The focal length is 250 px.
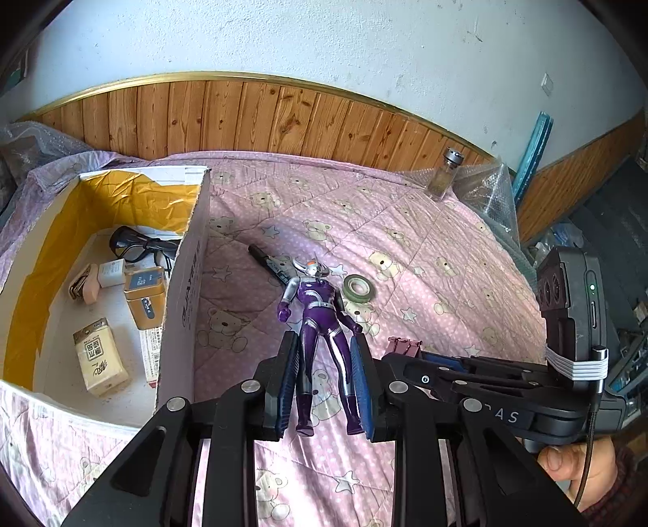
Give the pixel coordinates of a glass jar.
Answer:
(445, 178)

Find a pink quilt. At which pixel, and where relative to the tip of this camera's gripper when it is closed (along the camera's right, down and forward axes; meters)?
[405, 259], offset (0.156, -0.063, 0.327)

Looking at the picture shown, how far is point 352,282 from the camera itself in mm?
374

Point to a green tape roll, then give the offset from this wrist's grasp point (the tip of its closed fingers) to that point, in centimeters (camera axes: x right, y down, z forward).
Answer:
(359, 286), offset (5.5, -1.6, 24.7)

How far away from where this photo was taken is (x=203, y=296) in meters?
0.29

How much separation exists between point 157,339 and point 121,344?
5.7cm

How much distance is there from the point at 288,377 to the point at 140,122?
0.69 m

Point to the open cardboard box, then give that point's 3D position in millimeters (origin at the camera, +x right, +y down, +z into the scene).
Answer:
(184, 283), at (-121, 8, 192)

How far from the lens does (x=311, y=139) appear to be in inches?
23.58

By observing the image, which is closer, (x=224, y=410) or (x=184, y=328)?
(x=224, y=410)

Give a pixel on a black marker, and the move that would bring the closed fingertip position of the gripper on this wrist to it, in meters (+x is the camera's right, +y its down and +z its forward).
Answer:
[269, 266], offset (-0.075, -0.047, 0.214)

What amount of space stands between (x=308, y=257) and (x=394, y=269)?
0.486 ft

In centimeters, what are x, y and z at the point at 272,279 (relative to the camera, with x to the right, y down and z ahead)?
(-7.1, 0.7, 34.1)

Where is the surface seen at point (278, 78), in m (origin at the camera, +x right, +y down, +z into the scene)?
(-0.107, -0.465, 0.450)

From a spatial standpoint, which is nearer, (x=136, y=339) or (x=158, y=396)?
(x=158, y=396)

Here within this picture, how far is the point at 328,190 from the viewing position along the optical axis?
22.19 inches

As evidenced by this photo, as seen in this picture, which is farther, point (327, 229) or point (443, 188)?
point (443, 188)

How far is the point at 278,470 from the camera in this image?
0.589ft

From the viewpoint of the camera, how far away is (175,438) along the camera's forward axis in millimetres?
51

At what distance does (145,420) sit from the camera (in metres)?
0.17

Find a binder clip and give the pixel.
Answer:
[401, 347]

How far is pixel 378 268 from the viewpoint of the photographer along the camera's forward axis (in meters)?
0.42

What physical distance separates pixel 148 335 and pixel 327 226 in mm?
348
